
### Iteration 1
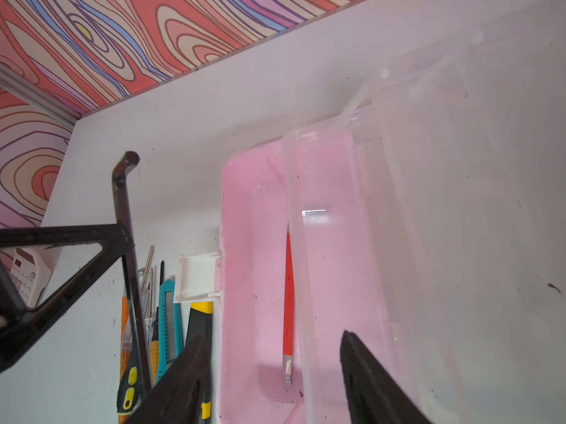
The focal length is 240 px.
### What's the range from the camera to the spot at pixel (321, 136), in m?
0.231m.


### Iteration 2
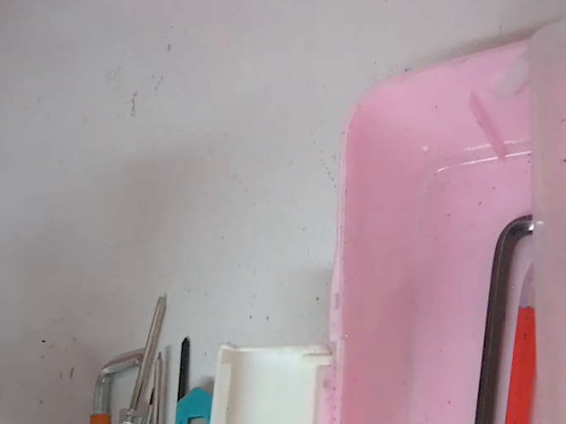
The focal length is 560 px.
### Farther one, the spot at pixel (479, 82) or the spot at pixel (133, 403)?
The spot at pixel (133, 403).

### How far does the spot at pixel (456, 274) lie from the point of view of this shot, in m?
0.274m.


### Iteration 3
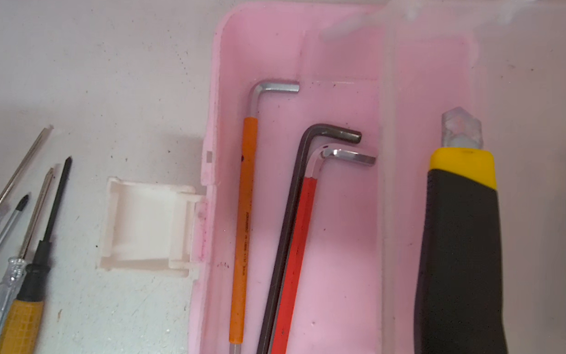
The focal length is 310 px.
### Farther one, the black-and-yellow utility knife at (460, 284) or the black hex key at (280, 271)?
The black hex key.

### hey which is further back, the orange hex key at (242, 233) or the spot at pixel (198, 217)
The orange hex key at (242, 233).


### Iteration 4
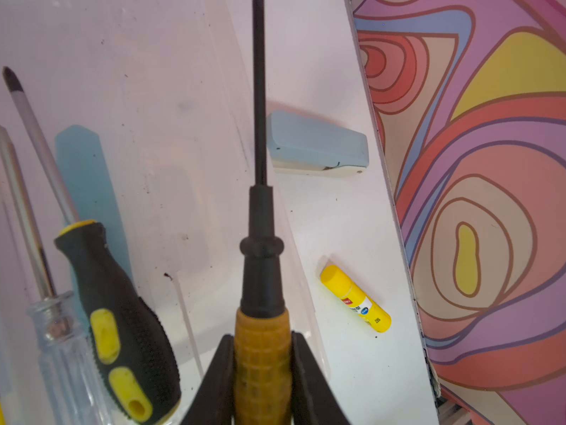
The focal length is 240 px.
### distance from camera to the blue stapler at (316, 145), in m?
0.242m.

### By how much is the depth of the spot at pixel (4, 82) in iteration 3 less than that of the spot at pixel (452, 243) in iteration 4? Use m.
0.111m.

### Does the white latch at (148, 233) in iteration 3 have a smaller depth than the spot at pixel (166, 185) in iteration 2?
Yes.

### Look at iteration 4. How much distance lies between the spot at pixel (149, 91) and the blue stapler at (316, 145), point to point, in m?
0.176m.

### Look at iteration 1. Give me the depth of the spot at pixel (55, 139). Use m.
0.630m.

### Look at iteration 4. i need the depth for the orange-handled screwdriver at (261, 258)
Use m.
0.080m.

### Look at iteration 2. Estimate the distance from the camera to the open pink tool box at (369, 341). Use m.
0.241m.

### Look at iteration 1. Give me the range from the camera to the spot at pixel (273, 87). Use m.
0.407m.

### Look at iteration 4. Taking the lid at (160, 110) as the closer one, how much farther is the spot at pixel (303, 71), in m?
0.092m.

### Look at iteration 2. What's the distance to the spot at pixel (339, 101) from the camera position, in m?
0.364m.

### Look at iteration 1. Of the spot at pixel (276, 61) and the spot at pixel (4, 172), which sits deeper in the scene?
The spot at pixel (4, 172).

